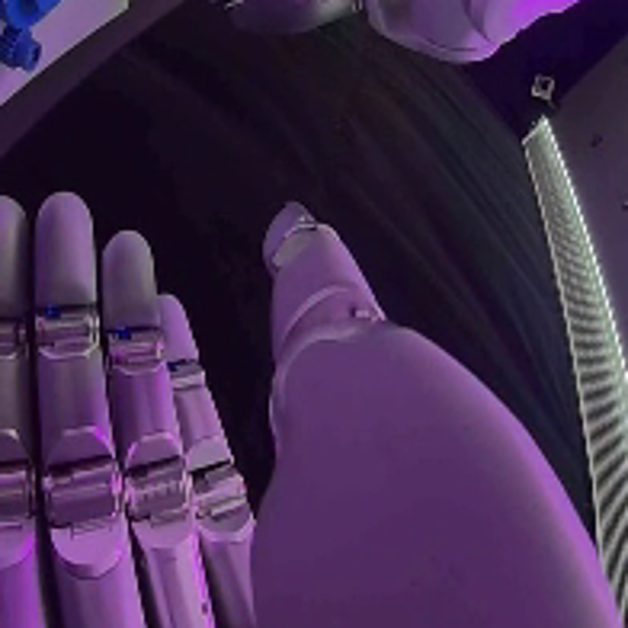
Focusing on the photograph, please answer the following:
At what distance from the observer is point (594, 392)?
1611mm

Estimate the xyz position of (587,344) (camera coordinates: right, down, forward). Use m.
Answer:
(1.246, 0.075, 1.756)

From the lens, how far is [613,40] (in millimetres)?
2287

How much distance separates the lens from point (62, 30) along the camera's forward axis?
0.895 feet

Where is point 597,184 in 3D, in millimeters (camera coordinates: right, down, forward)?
(1557, -618, 2102)

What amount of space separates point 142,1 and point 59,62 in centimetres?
14.7

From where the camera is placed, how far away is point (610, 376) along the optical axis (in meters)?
1.577

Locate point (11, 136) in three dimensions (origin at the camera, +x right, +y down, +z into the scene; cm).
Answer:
(-24.4, -12.6, 29.7)

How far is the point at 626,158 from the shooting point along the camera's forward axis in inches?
76.70

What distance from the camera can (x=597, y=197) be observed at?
206.6 centimetres

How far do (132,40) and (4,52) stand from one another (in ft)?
0.969

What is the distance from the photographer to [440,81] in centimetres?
202.5

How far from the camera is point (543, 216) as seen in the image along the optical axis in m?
2.408

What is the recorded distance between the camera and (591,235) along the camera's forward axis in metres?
2.022
